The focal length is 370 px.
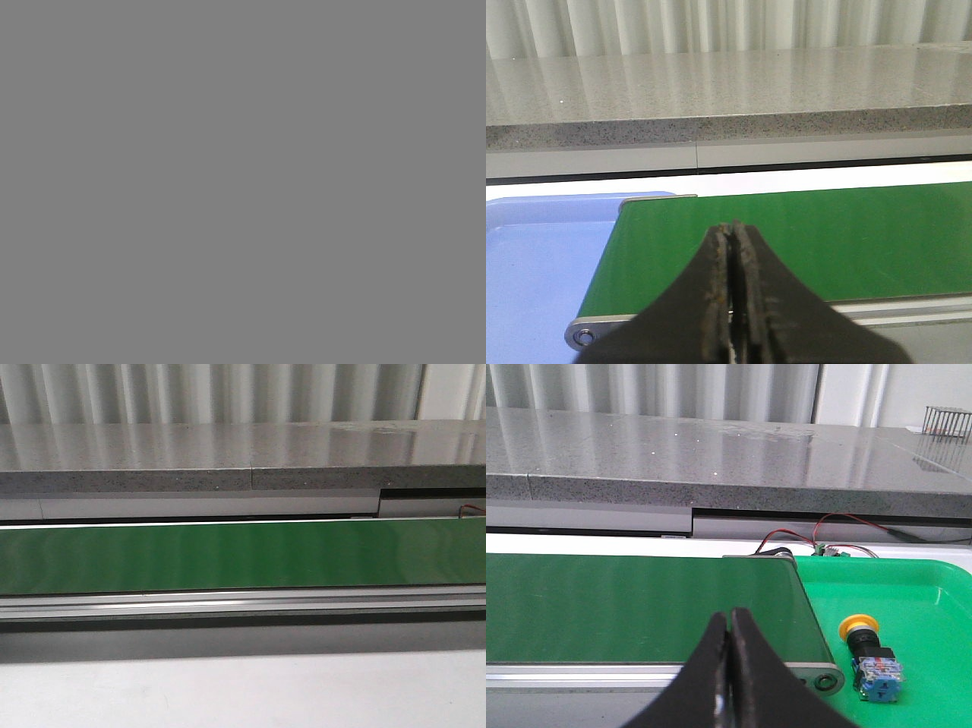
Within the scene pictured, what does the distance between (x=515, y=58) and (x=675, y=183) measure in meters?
0.837

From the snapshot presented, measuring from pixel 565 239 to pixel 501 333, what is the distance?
0.127m

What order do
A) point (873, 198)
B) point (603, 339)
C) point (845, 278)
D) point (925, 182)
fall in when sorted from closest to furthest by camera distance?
1. point (603, 339)
2. point (845, 278)
3. point (873, 198)
4. point (925, 182)

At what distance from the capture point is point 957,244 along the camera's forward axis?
0.978 feet

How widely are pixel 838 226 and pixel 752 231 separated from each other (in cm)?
23.6

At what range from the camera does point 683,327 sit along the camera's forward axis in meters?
0.064

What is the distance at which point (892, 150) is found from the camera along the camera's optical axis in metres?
0.586

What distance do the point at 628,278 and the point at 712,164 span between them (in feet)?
1.047

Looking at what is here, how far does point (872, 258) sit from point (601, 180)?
1.371 ft

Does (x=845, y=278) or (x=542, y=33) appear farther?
(x=542, y=33)

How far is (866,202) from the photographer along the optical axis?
1.177 feet

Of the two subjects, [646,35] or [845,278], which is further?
[646,35]

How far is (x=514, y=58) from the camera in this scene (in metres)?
1.089

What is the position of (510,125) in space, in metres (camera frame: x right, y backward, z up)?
(-0.311, -0.533, 0.056)

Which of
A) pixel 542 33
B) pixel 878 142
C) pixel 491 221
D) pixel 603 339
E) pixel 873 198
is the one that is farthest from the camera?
pixel 542 33

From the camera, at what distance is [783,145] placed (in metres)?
0.573

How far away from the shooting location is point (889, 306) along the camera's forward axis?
0.251 metres

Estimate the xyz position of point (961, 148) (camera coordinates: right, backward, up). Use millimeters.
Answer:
(363, -590, 25)

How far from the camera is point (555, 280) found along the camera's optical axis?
0.372 metres

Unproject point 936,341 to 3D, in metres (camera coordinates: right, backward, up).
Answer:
(0.147, -0.266, -0.126)

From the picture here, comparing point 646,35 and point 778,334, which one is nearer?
point 778,334

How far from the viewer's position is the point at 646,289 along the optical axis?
26.9 cm

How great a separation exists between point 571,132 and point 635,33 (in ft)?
1.974
